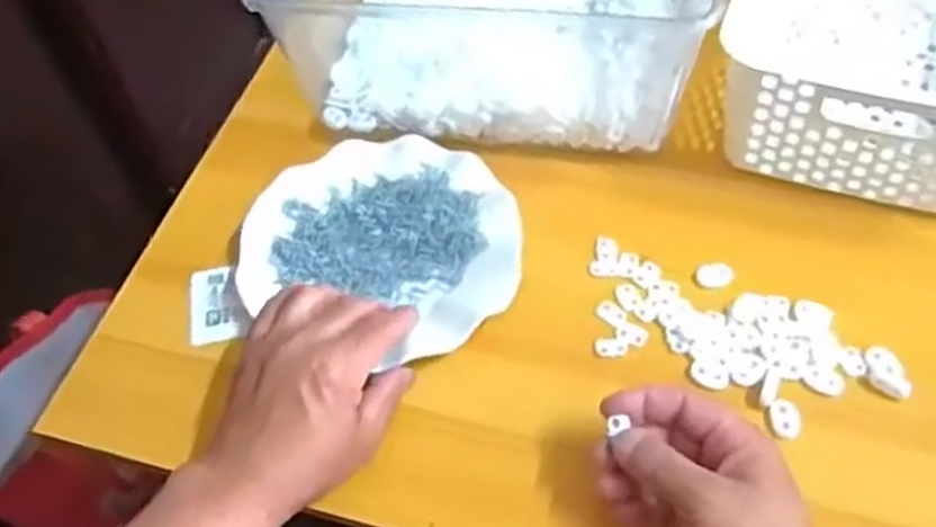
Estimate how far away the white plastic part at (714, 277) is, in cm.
58.0
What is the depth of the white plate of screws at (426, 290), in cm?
60.4
